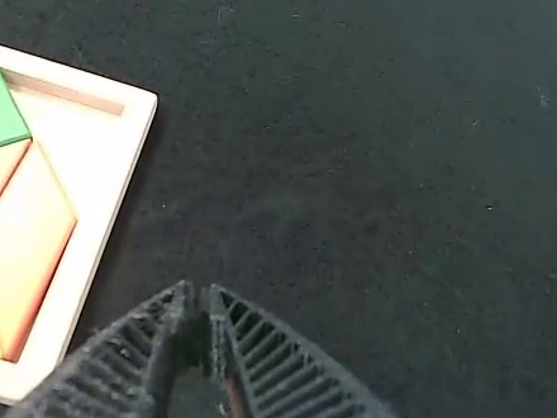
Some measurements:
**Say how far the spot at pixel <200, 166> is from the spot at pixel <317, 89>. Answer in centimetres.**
6.9 centimetres

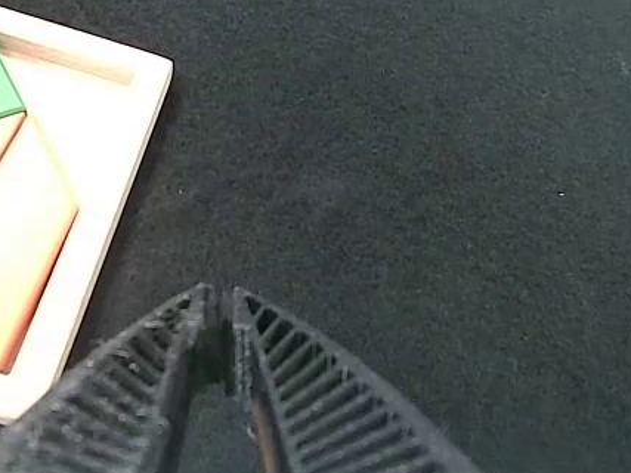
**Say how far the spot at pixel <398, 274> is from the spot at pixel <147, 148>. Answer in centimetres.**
8.7 centimetres

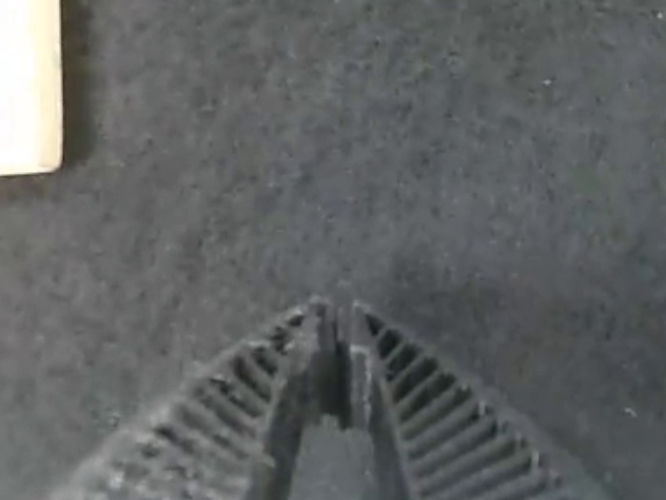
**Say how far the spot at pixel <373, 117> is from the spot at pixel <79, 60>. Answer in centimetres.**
5.4 centimetres

